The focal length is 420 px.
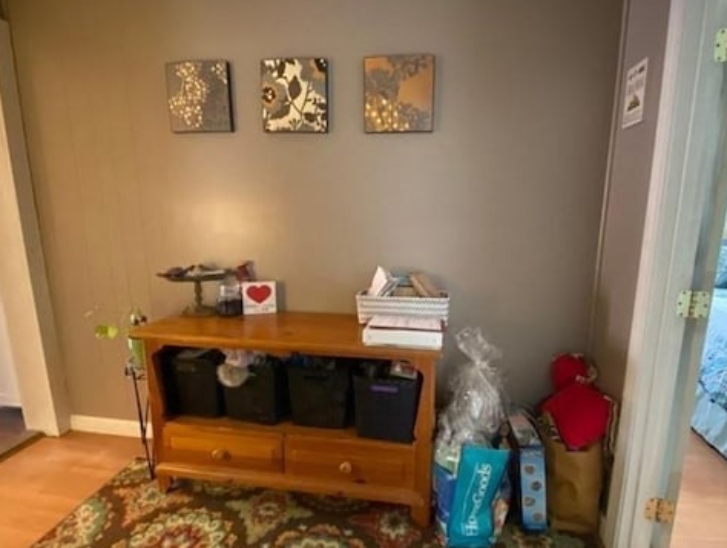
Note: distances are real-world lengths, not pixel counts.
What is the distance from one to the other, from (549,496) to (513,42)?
182 cm

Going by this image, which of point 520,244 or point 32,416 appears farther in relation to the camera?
point 32,416

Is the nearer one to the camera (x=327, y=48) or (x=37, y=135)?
(x=327, y=48)

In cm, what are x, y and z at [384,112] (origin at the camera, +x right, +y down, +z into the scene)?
(10, -68, 180)

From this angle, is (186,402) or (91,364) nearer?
(186,402)

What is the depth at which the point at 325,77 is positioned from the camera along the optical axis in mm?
1830

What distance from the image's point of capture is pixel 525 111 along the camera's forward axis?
5.60ft

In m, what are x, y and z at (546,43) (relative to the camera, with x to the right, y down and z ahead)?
(0.73, -0.91, 1.65)

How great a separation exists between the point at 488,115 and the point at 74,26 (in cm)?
192

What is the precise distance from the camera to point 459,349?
75.7 inches

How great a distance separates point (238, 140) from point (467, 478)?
1.71m

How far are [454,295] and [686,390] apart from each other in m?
0.91

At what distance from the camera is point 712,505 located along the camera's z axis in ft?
5.75

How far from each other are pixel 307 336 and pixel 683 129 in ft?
4.72

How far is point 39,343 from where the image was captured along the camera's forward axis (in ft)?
7.60

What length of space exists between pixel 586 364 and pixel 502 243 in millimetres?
631

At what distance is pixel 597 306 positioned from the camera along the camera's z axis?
5.71 feet

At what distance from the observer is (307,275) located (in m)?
2.03

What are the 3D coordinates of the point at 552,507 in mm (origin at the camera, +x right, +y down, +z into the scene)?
(758, 927, 1624)

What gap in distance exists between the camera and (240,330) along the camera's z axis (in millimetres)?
1781

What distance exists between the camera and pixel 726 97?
1.19 m

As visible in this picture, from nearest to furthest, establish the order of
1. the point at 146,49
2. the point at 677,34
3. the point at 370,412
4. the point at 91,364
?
the point at 677,34 < the point at 370,412 < the point at 146,49 < the point at 91,364

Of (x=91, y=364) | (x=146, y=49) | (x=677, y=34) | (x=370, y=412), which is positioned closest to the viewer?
(x=677, y=34)
